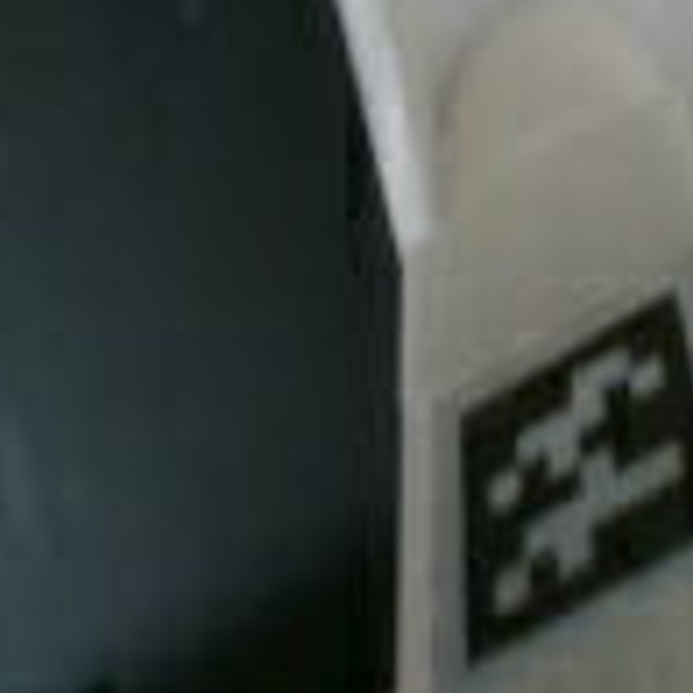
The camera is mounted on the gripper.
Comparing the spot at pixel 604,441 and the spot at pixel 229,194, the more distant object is the spot at pixel 229,194.
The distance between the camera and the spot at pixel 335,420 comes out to 16.0 cm.
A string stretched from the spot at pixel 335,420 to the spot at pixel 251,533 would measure 1.6 cm.
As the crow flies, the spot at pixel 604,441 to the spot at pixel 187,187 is 7.7 cm.
